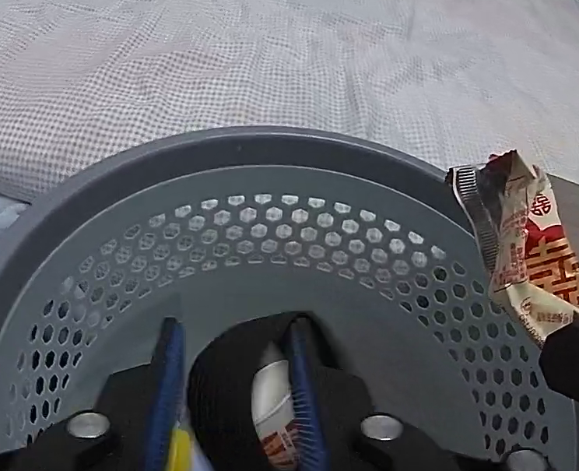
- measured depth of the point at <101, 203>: 201 mm
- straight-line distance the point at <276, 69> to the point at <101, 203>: 329 mm
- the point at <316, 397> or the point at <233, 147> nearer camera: The point at <316, 397>
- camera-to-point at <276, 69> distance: 480 mm
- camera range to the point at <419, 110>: 482 mm
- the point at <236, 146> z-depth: 231 mm
